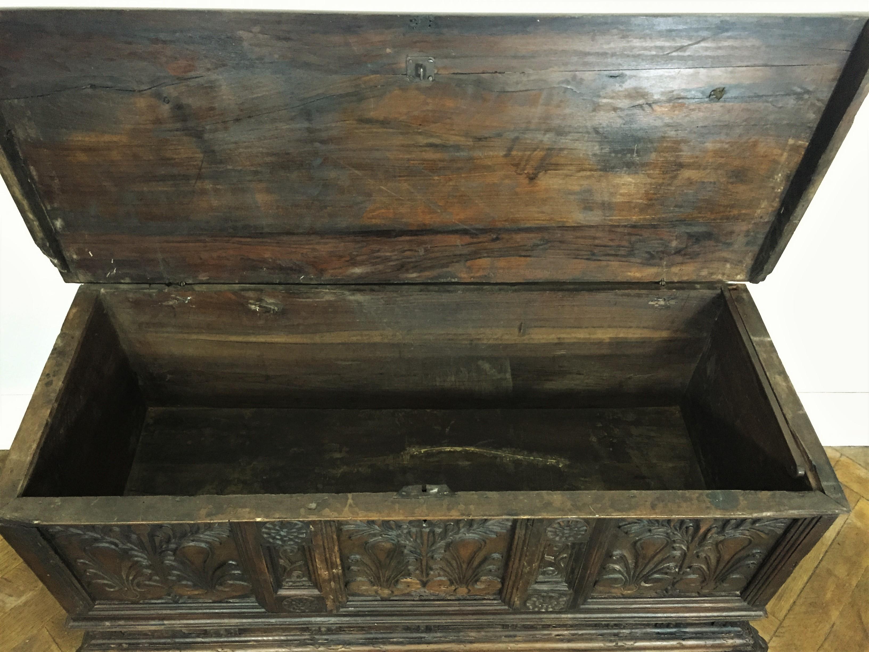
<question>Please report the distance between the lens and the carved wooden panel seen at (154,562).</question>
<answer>1.41 metres</answer>
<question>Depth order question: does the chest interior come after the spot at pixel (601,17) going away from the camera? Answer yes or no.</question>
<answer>yes</answer>
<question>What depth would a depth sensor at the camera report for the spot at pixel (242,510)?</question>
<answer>1.32 metres</answer>
